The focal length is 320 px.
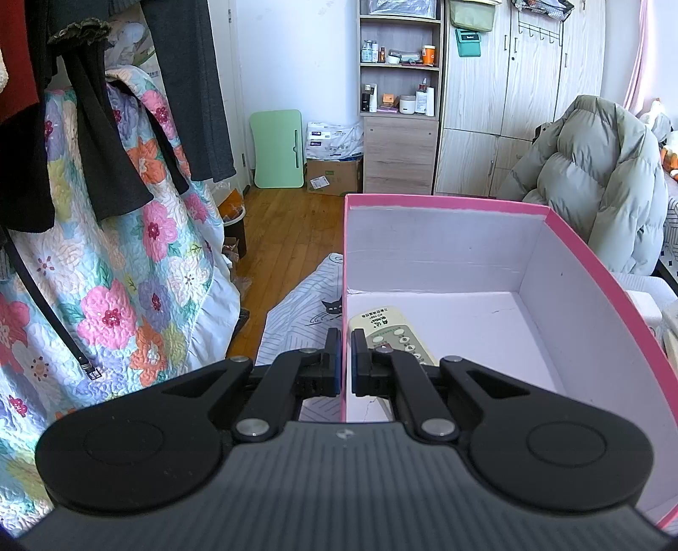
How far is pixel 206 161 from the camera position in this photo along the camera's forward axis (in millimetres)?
710

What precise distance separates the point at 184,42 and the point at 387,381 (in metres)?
0.809

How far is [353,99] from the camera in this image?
1.890 meters

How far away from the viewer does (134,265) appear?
2.244ft

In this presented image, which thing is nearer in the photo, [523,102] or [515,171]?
[515,171]

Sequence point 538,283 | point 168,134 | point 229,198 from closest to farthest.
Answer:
point 538,283, point 168,134, point 229,198

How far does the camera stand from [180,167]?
80.8 cm

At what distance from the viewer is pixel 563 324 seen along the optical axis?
0.228m

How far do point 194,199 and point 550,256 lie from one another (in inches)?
37.51

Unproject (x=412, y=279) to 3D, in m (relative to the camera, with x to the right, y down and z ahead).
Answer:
(0.071, 0.018, 0.306)

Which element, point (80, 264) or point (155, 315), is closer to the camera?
point (80, 264)

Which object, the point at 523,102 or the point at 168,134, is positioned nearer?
the point at 168,134

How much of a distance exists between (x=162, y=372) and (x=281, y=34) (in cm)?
203.3

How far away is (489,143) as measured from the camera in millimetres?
1655

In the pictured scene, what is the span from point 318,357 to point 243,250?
1557 mm

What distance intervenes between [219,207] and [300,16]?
54.46 inches

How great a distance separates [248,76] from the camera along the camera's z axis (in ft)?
6.103

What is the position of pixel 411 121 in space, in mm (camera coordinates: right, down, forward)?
(409, -806, 1673)

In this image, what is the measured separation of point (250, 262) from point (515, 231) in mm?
1456

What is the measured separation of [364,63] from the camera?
5.013 feet

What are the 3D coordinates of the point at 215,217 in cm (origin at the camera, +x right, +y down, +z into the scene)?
(-43.4, -15.2, 102.2)

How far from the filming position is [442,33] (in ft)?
4.388

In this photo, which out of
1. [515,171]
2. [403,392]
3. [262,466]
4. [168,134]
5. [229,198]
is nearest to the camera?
[262,466]
